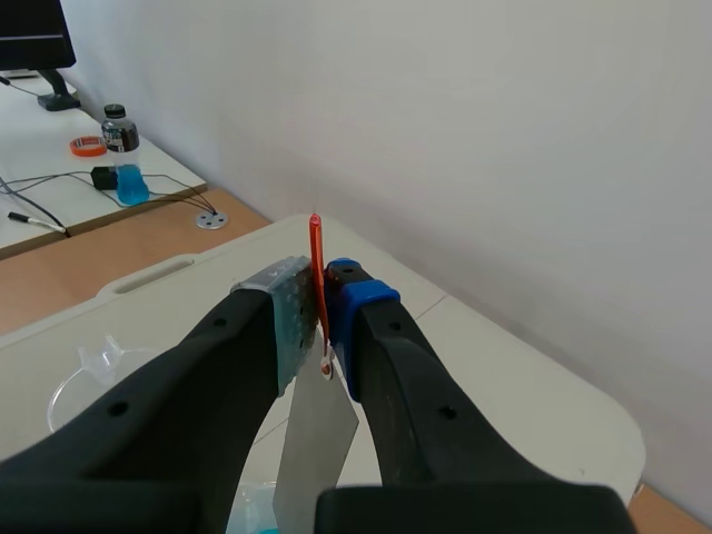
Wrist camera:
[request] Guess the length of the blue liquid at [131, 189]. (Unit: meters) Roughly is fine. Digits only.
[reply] 0.09
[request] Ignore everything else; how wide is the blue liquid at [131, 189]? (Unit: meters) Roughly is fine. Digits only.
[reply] 0.06
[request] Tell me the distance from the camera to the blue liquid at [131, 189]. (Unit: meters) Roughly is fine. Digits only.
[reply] 1.01
